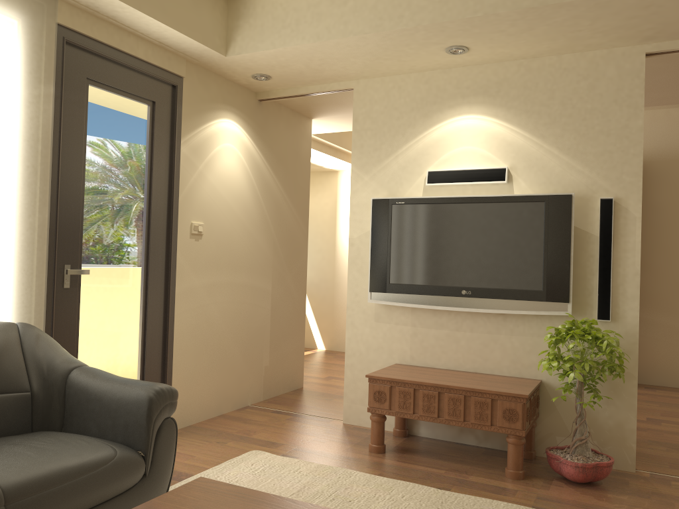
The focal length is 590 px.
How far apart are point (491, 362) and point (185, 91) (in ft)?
9.24

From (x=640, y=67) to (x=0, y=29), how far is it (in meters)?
3.59

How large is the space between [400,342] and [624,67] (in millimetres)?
2310

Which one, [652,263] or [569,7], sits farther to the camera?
[652,263]

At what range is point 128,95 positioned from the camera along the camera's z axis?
3.72 meters

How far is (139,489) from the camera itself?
95.5 inches

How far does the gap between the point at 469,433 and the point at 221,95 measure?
120 inches

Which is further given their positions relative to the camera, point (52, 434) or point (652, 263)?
point (652, 263)

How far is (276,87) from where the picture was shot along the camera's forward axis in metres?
4.73

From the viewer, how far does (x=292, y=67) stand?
4.22 m

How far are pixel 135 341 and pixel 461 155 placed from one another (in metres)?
2.53

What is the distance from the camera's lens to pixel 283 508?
172cm

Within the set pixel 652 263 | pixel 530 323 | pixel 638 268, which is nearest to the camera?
pixel 638 268

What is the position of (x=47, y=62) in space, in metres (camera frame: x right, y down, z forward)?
(-1.56, -1.03, 3.15)

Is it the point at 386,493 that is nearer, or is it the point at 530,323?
the point at 386,493

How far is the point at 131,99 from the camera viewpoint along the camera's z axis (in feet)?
12.3

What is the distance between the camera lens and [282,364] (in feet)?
17.5

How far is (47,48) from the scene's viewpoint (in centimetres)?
314

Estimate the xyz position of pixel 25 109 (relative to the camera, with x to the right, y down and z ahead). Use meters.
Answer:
(-1.62, -0.75, 3.04)

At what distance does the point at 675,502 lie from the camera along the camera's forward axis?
3.11 meters

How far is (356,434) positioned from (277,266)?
1.72 metres

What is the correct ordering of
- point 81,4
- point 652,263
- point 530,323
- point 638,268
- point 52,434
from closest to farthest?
point 52,434, point 81,4, point 638,268, point 530,323, point 652,263

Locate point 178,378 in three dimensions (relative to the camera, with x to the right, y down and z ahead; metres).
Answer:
(-1.13, 0.87, 4.13)
